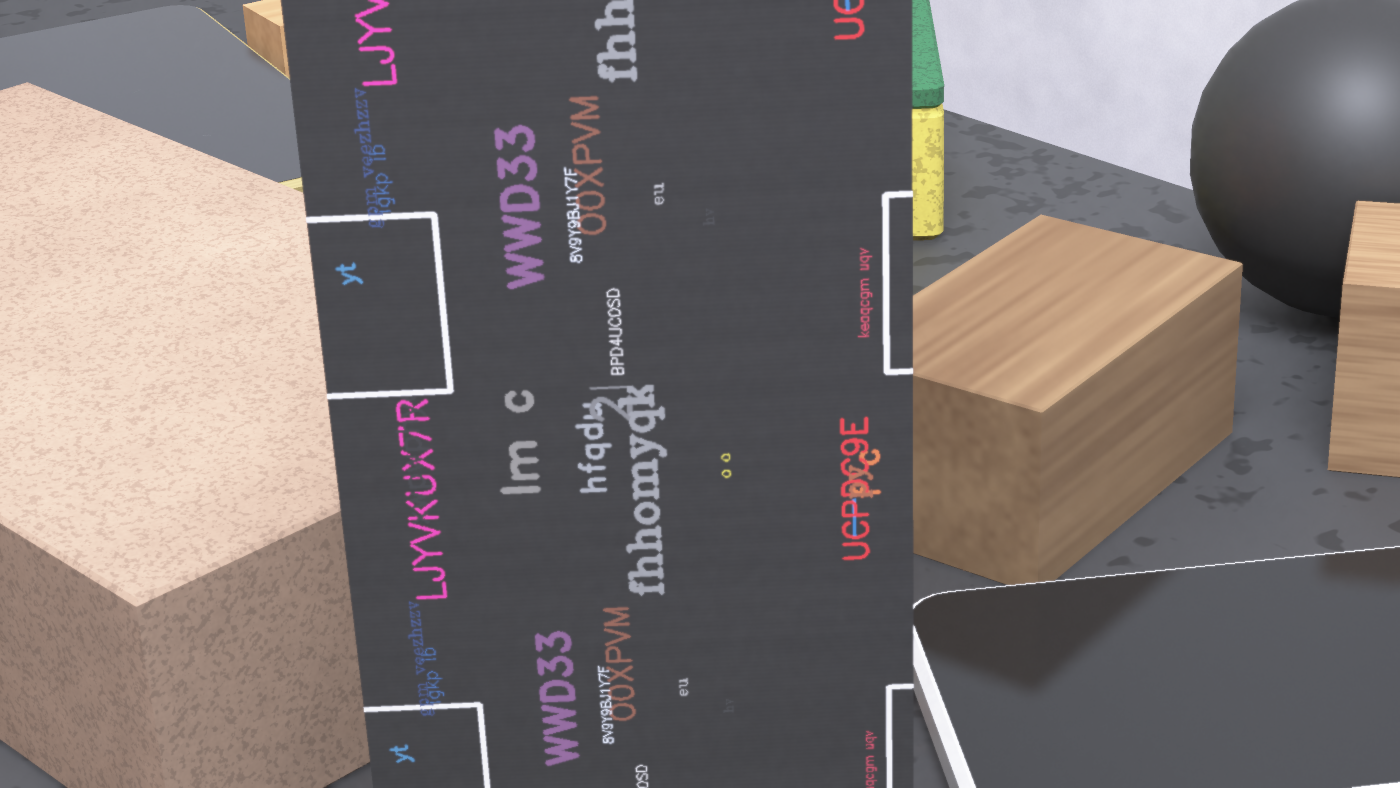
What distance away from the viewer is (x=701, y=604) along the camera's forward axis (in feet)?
0.99

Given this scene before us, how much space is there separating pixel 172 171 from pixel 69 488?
13.7 cm

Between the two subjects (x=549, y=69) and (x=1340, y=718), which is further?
(x=1340, y=718)

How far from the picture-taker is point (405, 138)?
274 mm

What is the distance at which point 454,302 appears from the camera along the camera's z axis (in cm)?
28.3

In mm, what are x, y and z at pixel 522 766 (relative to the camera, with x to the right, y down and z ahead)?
(-22, 45, 311)

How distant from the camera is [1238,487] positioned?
1.616 feet

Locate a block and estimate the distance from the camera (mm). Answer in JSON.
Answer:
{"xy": [1063, 392], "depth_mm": 448}

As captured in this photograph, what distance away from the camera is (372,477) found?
292 millimetres

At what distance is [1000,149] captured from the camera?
0.66 meters

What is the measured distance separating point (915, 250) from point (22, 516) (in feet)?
0.85

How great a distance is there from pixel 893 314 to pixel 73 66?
48.2cm

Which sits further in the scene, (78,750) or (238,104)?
(238,104)

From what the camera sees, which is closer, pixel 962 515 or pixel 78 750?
pixel 78 750

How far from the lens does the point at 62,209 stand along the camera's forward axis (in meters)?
0.51

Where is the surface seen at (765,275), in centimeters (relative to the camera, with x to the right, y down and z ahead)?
(0.7, -1.3, 28.2)

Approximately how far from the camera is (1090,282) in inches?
19.27

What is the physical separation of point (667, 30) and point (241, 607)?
0.510 ft
